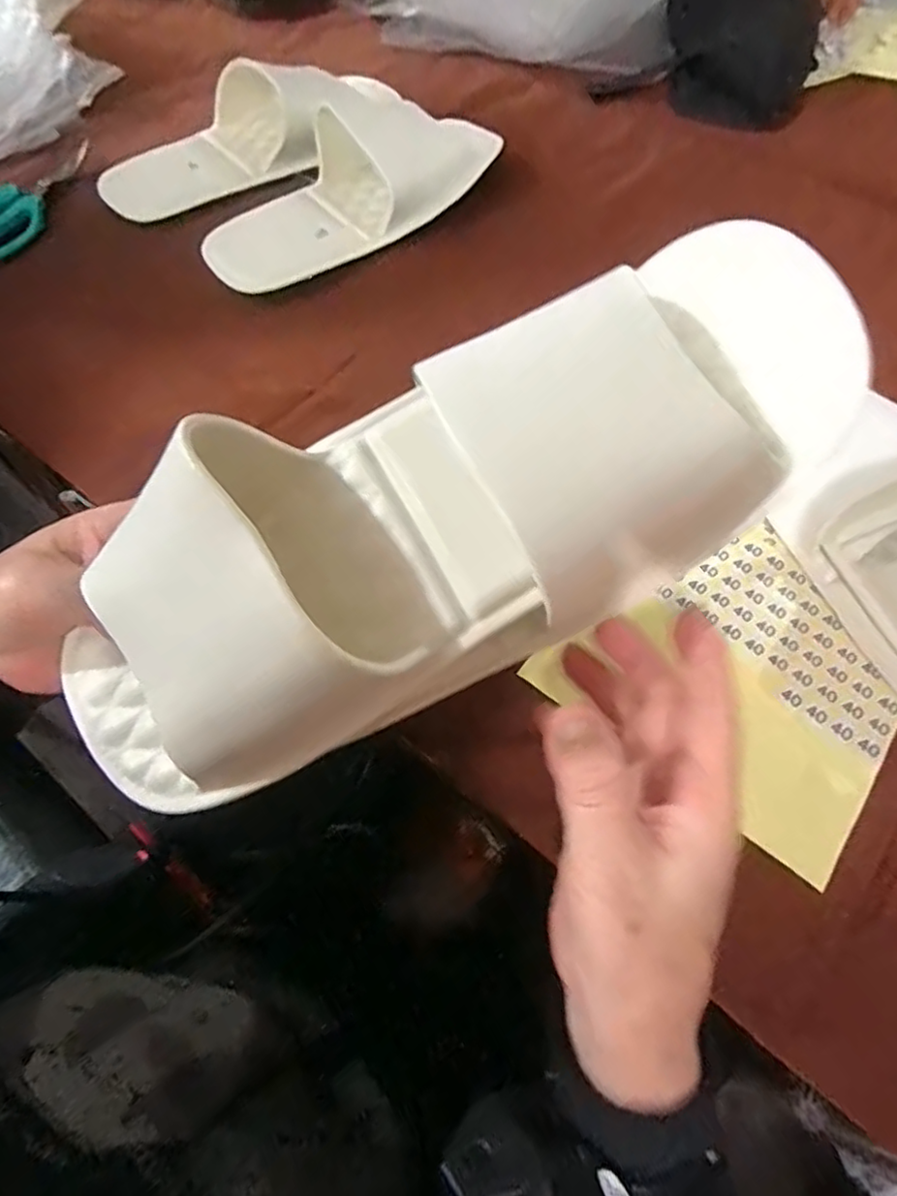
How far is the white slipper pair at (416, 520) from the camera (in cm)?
22.6
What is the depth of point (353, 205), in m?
0.49
